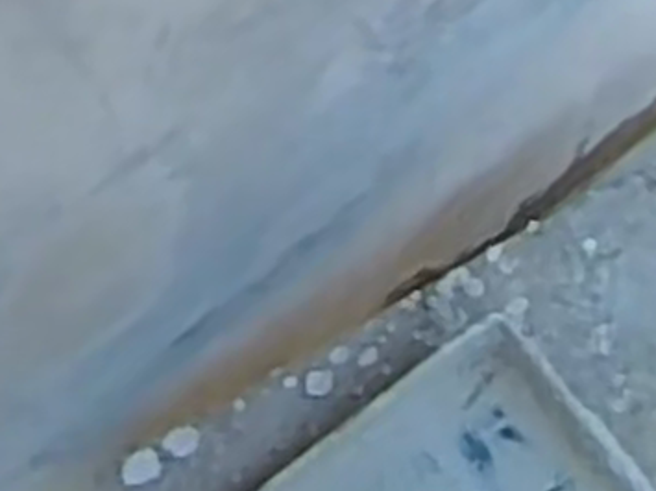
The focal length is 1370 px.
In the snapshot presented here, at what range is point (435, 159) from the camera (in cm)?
127.7

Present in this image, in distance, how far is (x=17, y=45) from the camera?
72.1 centimetres

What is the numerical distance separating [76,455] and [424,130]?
416 mm

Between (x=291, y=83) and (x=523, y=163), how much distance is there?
61.3 centimetres

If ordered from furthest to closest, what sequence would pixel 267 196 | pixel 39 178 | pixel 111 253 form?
pixel 267 196 > pixel 111 253 > pixel 39 178

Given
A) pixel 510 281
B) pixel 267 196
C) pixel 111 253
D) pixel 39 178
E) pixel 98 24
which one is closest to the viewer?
pixel 98 24

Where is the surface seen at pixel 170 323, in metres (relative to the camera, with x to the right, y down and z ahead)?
(-0.130, 0.066, 1.155)

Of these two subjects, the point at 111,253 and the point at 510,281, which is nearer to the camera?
the point at 111,253

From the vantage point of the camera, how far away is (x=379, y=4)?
3.160 ft

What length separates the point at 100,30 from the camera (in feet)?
2.471

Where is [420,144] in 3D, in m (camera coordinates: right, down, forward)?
(0.082, -0.089, 1.223)

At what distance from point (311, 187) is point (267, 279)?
13.2cm

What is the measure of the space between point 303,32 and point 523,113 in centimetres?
50.6

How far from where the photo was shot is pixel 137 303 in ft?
3.544

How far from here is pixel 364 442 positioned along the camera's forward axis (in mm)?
1146

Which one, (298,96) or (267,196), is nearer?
(298,96)

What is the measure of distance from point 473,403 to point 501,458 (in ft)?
0.177

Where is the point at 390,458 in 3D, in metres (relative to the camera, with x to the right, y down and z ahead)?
(0.053, 0.180, 1.150)

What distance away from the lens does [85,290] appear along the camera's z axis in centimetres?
100.2

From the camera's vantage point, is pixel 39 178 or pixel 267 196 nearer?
pixel 39 178

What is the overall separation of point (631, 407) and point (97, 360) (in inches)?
18.04

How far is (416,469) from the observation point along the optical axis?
115.1cm

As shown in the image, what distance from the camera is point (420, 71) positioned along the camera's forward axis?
1.098 m
